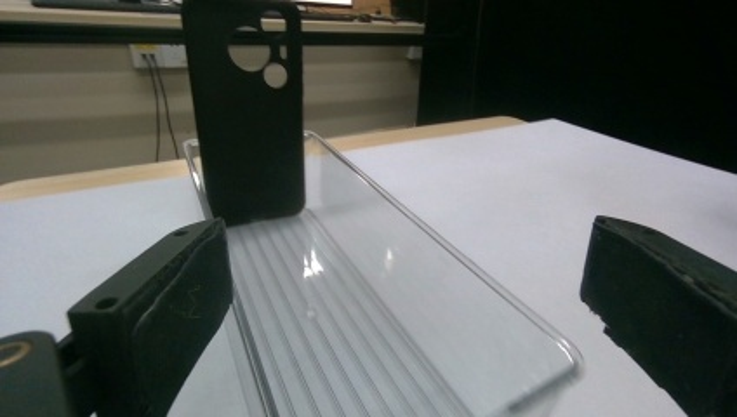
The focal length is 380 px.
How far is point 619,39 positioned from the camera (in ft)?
3.34

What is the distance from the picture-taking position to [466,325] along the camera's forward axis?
177 millimetres

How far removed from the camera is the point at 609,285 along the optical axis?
8.4cm

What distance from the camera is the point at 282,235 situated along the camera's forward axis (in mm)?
304

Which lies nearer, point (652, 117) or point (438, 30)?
point (652, 117)

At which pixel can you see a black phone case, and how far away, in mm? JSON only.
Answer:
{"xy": [244, 113], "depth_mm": 275}

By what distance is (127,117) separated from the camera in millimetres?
1273

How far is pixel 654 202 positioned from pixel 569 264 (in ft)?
0.66

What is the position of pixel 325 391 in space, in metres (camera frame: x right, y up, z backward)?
(-0.022, -0.092, -0.189)

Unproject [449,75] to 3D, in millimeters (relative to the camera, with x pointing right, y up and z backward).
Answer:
(313, 521, -1475)

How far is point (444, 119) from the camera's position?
62.15 inches

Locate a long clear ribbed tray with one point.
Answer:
[365,313]

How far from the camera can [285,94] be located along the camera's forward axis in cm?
28.2

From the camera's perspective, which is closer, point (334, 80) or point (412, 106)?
point (334, 80)

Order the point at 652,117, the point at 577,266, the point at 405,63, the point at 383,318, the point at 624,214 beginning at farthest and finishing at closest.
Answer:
the point at 405,63 → the point at 652,117 → the point at 624,214 → the point at 577,266 → the point at 383,318

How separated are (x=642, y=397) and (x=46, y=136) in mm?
1545

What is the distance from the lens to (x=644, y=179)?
18.33 inches

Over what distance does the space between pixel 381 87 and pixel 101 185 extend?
159.7 centimetres

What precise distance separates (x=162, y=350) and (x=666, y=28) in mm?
1238
